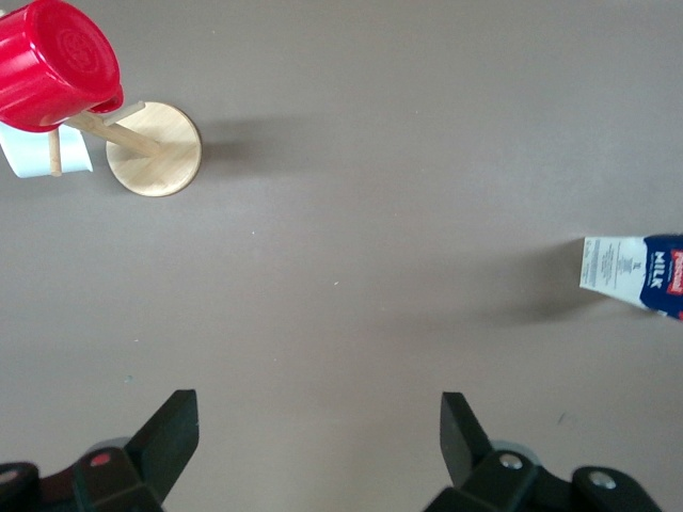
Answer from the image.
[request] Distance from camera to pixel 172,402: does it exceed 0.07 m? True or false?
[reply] True
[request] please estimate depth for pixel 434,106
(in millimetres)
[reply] The camera is 559 mm from pixel 434,106.
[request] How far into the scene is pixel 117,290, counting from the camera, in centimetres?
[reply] Roughly 57.6 cm from the viewpoint.
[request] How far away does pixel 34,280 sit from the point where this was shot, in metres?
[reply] Roughly 0.574 m.
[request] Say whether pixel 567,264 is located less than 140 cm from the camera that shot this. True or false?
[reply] True
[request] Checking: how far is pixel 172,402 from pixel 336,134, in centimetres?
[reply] About 47.9 cm, straight-line.
